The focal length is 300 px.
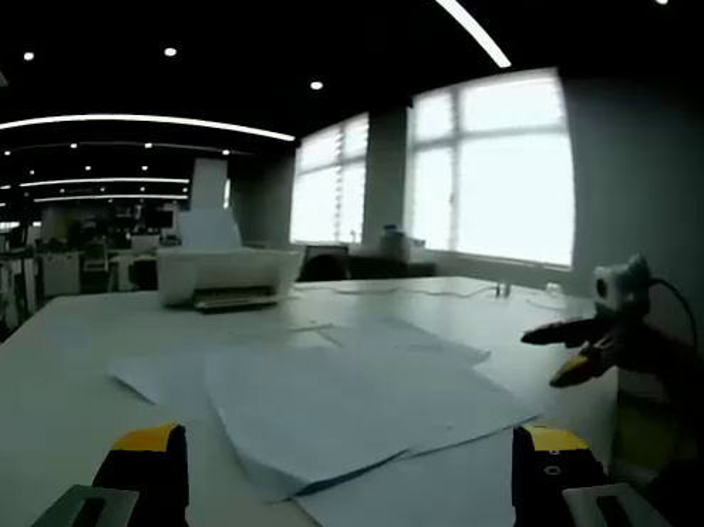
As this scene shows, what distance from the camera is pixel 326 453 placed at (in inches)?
8.68

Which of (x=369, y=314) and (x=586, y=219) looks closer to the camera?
(x=369, y=314)

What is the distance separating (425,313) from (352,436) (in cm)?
62.4

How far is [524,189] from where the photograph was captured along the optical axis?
220.0 cm

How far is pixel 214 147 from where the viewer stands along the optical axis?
483.6cm

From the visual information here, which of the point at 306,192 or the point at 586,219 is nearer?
the point at 586,219

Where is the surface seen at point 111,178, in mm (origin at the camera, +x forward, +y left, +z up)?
(4574, 4929, 1934)

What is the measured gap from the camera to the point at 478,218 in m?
2.54

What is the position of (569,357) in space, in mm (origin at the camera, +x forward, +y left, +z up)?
(474, -449, -178)

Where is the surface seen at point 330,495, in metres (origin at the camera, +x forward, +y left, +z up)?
(0.170, 0.014, -0.167)

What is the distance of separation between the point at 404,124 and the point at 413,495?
3.56m

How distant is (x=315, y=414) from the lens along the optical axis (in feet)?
0.94

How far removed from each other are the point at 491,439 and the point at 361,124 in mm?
4089

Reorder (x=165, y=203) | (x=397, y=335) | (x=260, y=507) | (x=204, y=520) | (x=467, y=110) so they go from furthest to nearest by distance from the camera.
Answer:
(x=165, y=203) > (x=467, y=110) > (x=397, y=335) > (x=260, y=507) > (x=204, y=520)

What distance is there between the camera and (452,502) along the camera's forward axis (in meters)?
0.16

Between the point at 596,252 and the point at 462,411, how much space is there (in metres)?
2.23

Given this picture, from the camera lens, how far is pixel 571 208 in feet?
6.17

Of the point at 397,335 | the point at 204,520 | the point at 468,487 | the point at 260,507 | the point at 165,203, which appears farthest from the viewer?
the point at 165,203

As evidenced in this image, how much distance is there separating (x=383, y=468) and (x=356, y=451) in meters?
0.03

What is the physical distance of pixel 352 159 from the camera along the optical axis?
12.733 feet

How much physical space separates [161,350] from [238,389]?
7.54 inches

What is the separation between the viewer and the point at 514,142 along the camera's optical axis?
225.5cm

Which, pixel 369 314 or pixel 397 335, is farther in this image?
pixel 369 314
